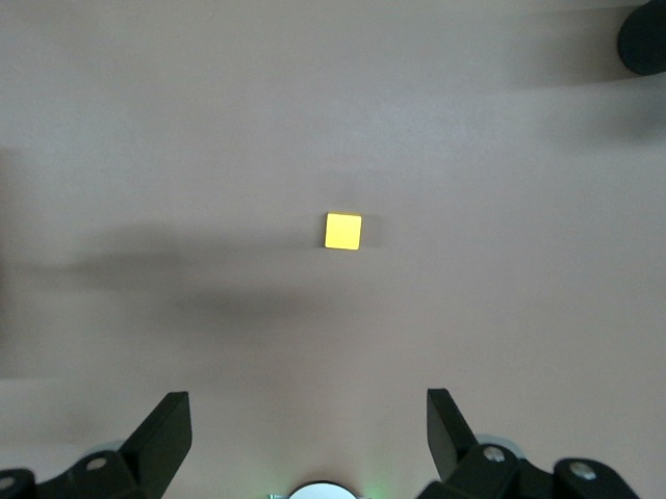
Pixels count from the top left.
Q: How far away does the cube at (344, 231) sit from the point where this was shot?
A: ~22.8 inches.
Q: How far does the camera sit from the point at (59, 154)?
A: ~24.4 inches.
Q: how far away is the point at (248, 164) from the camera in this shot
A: ~24.3 inches.
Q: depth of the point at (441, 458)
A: ~5.0 inches.
